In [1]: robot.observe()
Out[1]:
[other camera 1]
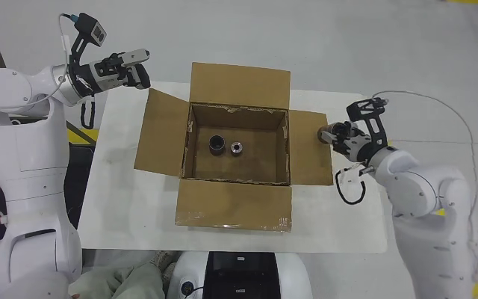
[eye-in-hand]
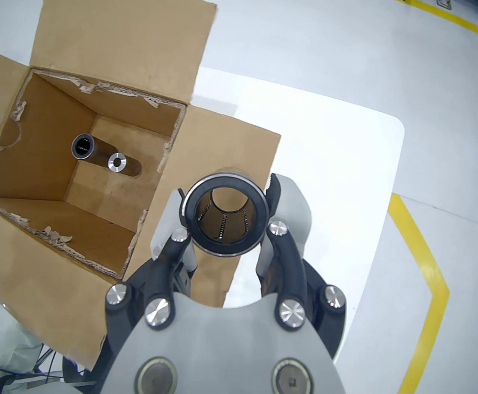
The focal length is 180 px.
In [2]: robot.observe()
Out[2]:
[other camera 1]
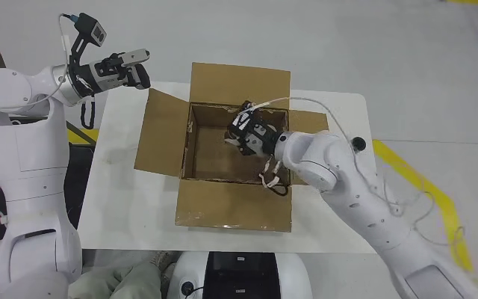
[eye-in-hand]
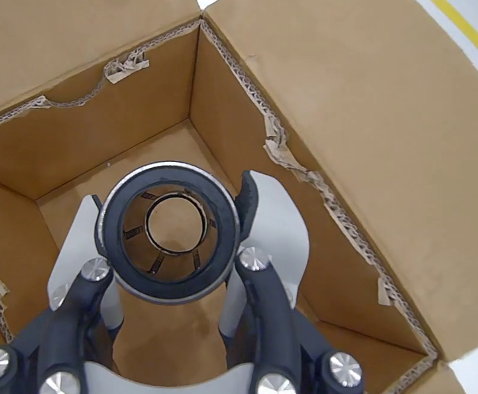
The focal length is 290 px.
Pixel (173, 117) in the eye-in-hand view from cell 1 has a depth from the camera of 26.2 cm.
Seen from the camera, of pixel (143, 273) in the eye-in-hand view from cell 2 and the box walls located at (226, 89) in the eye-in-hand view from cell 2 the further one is the box walls located at (226, 89) in the eye-in-hand view from cell 2.
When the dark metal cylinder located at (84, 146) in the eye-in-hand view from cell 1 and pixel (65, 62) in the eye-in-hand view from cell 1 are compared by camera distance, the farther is the dark metal cylinder located at (84, 146) in the eye-in-hand view from cell 1.
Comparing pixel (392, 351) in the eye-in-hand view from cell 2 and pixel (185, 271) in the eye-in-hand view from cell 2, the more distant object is pixel (392, 351) in the eye-in-hand view from cell 2.
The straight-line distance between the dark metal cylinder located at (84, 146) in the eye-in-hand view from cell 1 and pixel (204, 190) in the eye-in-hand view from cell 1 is 38.0 cm.
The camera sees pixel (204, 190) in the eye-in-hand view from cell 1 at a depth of 9.8 cm.
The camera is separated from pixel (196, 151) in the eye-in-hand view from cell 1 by 21.1 cm.
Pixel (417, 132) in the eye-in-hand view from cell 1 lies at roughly 90.4 cm from the camera.
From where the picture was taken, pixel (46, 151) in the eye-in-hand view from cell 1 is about 33.2 cm away.
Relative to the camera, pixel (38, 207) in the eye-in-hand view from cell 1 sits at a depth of 30.7 cm.
